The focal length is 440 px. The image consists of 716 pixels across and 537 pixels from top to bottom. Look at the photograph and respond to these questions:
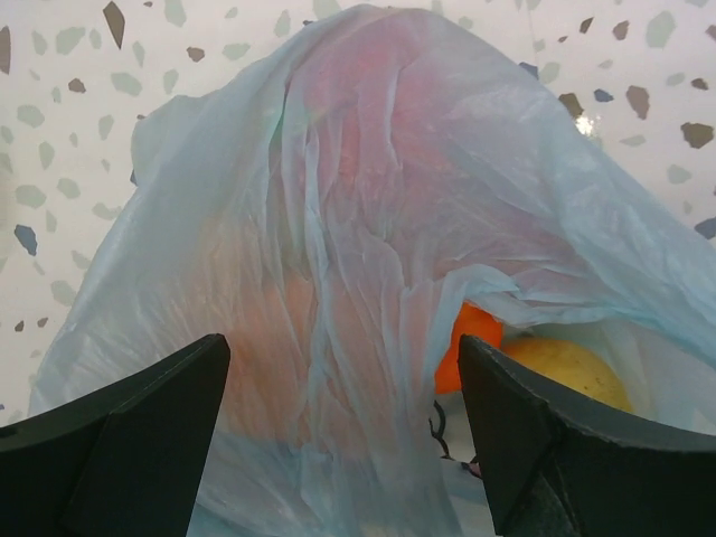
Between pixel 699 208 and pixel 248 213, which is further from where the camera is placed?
pixel 699 208

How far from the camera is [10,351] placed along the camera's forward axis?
11.51 inches

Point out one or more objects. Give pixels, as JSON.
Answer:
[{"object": "yellow fruit", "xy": [565, 370]}, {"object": "orange fruit", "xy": [450, 367]}]

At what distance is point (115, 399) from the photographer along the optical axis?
0.089 m

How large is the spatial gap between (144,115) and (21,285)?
0.463ft

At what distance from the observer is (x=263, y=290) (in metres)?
0.210

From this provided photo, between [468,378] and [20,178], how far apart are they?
0.306 metres

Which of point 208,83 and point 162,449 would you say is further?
point 208,83

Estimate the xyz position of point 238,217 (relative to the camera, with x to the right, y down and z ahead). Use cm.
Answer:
(-6.1, -2.6, 21.1)

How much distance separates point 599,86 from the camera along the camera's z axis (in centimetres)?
25.6

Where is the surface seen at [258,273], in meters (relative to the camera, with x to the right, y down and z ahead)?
(-0.051, 0.001, 0.210)

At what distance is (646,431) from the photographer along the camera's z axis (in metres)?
0.069

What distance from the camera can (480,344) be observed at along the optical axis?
0.429ft

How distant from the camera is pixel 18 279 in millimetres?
286

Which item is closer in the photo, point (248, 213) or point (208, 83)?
point (248, 213)

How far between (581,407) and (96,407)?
0.095 meters

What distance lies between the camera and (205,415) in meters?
0.127

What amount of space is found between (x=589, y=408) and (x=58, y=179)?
31.9cm
